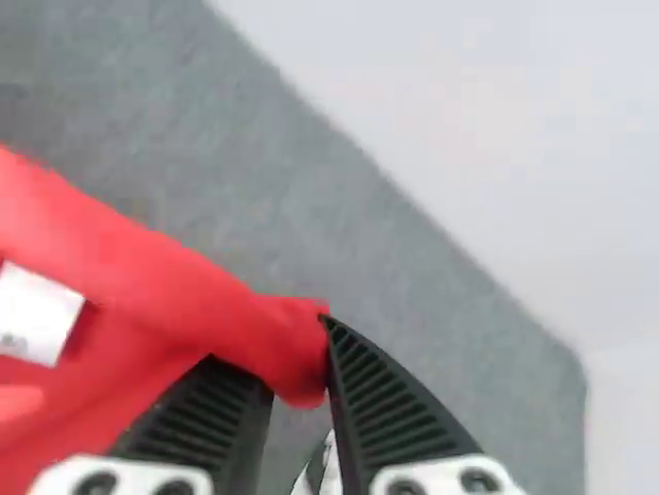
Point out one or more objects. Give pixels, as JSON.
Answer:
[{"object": "white label", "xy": [36, 314]}]

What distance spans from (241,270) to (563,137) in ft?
0.904

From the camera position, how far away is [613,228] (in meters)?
0.426

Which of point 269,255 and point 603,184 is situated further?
point 603,184

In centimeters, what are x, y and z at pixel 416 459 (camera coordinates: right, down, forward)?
(1.3, 3.7, 8.1)

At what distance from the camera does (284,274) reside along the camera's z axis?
0.328m

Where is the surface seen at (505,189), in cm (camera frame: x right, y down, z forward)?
(15.1, -5.4, 42.4)

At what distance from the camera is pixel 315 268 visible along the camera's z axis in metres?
0.348

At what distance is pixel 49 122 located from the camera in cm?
26.2

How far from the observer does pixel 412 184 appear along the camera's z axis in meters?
0.443

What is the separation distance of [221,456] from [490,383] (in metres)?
0.397

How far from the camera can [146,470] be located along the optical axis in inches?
2.82

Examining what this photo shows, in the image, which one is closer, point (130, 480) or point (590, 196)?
point (130, 480)

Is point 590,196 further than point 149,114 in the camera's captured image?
Yes

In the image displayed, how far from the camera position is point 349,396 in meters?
0.099

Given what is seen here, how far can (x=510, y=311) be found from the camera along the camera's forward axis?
0.501m

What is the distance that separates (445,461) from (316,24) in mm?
351

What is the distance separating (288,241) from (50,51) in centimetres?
18.7
